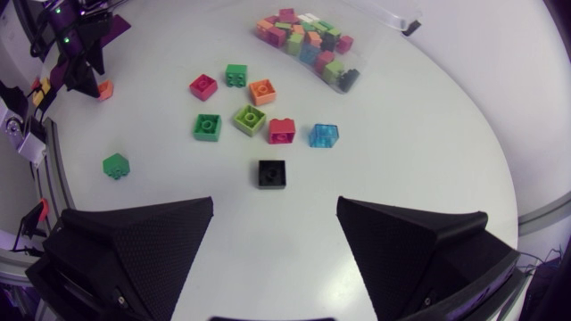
1. For a two-finger grasp, how wide is the translucent blue brick located at (324, 136)?
3.8 cm
2. Where along the depth axis is the translucent blue brick located at (324, 136), counting from the camera?
25.7 cm
3. Compute the norm of the vector from the green brick located at (209, 123) to the orange brick located at (262, 90).
9.6 cm
